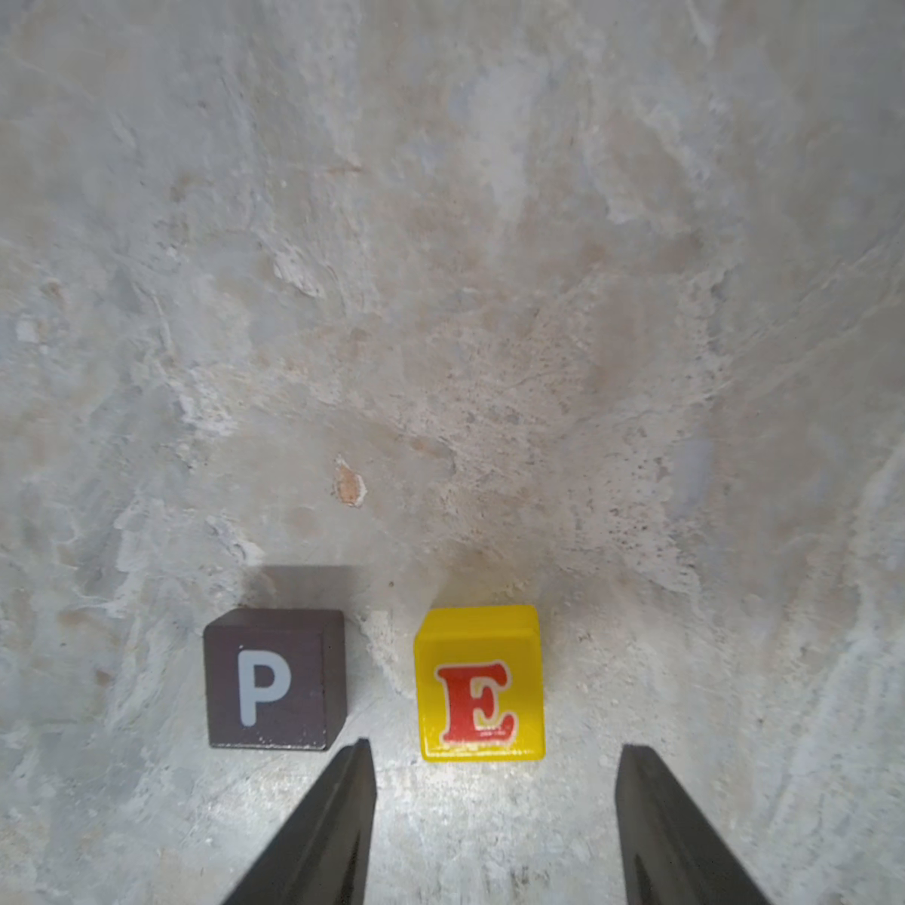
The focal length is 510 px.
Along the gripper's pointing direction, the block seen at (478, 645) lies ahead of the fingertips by 0.026 m.
